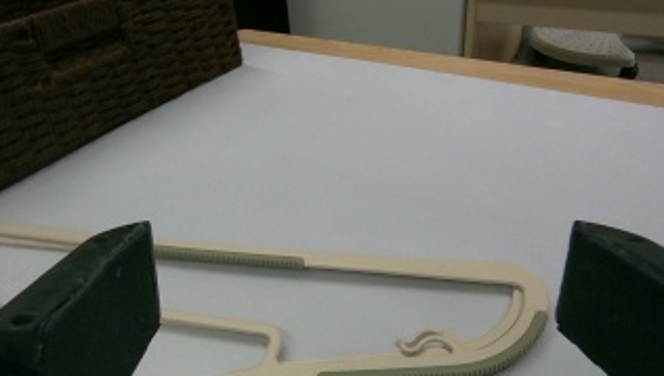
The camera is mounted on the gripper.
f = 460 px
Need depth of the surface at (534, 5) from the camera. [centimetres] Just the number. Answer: 138.6
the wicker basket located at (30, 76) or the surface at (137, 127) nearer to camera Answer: wicker basket located at (30, 76)
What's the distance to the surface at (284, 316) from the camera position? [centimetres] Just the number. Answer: 25.2
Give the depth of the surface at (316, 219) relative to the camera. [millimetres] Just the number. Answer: 319
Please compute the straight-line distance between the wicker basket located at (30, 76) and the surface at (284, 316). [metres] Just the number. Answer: 0.307
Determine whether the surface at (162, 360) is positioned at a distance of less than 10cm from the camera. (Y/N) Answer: N
